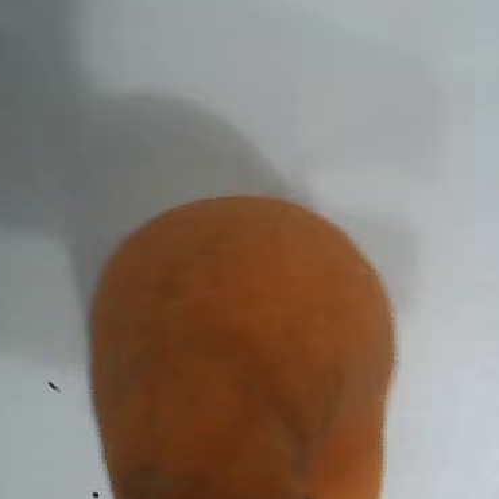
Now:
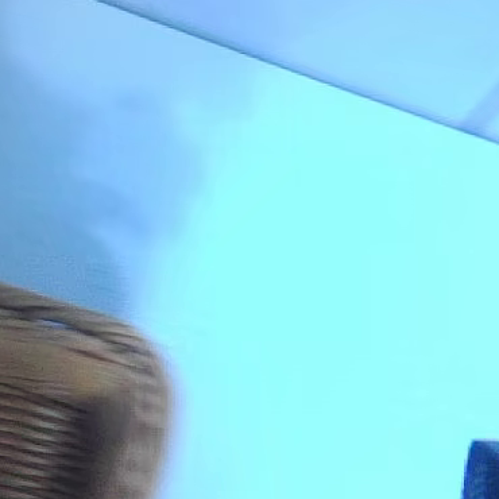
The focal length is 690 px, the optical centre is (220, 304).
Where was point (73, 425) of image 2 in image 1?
out of view
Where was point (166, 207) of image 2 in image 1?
out of view
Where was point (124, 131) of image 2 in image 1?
out of view
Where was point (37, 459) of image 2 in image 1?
out of view
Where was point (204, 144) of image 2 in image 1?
out of view
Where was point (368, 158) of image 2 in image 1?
out of view
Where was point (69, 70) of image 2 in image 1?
out of view
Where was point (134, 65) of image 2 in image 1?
out of view
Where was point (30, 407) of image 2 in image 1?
out of view
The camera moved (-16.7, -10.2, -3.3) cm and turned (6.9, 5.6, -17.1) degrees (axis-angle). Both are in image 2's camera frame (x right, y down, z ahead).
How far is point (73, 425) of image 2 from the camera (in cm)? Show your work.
Match in image 1: out of view, so can't triangulate
Depth by eye: about 31.1 cm
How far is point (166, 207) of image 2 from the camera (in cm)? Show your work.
Match in image 1: out of view, so can't triangulate
Depth by eye: about 32.7 cm
